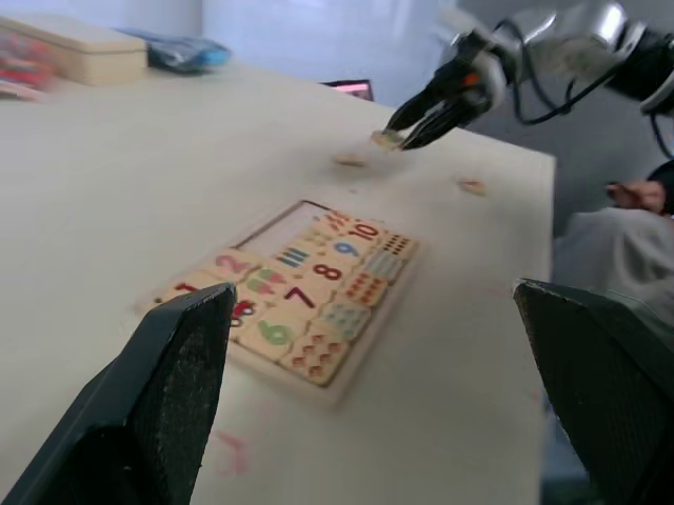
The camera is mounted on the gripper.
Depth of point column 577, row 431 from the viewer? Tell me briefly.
Approximately 0.078 meters.

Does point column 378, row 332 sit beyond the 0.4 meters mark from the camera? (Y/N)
N.

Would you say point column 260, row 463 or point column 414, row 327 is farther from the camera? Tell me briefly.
Farther: point column 414, row 327

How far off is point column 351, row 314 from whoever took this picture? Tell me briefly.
Roughly 0.260 meters from the viewpoint.

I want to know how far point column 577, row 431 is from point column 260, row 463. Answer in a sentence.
I get 0.136 meters.

